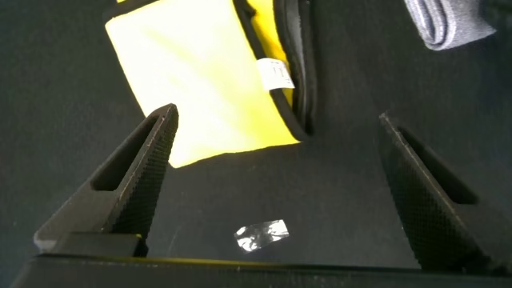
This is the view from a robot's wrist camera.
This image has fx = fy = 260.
> How much is the width of the white tag in m? Leave out the unit.
0.02
> What depth does the camera see the grey towel located at (x=449, y=21) at in m? Leave out the unit.
0.22
> Where along the depth axis is the yellow towel located at (x=186, y=55), counting from the camera in m? Leave out the unit.
0.20
> What distance separates the white tag from the camera in m? Leave out the unit.
0.19
